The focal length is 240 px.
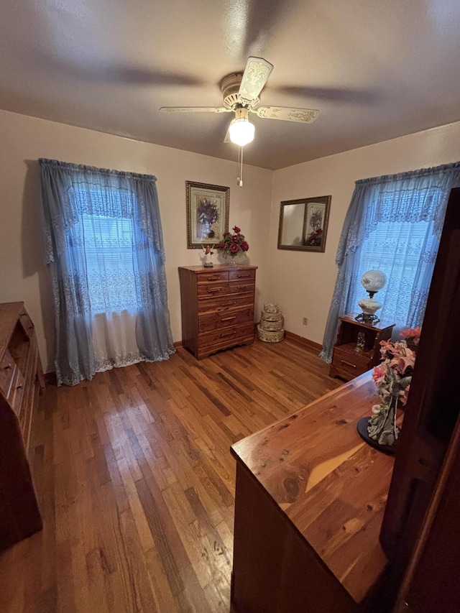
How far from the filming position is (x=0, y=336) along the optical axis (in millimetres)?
1451

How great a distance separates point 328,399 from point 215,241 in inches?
102

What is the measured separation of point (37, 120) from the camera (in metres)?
2.07

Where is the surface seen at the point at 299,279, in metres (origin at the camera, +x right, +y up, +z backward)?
(0.97, 0.38, -3.43)

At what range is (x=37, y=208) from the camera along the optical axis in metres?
2.19

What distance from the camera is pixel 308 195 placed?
10.3ft

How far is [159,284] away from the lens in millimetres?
2840

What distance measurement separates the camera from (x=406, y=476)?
0.47m

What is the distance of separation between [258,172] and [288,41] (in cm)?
233

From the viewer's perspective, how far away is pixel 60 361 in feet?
7.94

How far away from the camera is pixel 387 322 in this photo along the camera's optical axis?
244cm

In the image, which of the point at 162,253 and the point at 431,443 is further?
the point at 162,253

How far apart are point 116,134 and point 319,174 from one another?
89.3 inches

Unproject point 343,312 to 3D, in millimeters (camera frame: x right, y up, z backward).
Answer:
(1315, -75, -2820)

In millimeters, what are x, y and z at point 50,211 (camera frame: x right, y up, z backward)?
(-1569, 830, -2139)

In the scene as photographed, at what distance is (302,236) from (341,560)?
3.20 metres

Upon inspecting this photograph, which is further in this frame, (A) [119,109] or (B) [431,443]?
(A) [119,109]

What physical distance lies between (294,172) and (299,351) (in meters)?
2.41

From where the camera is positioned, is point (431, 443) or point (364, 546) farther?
point (364, 546)

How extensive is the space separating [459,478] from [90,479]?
6.24ft

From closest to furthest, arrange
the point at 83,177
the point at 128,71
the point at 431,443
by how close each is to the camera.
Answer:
the point at 431,443
the point at 128,71
the point at 83,177

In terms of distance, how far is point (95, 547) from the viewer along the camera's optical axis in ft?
3.96

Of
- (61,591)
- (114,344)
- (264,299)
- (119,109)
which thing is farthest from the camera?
(264,299)
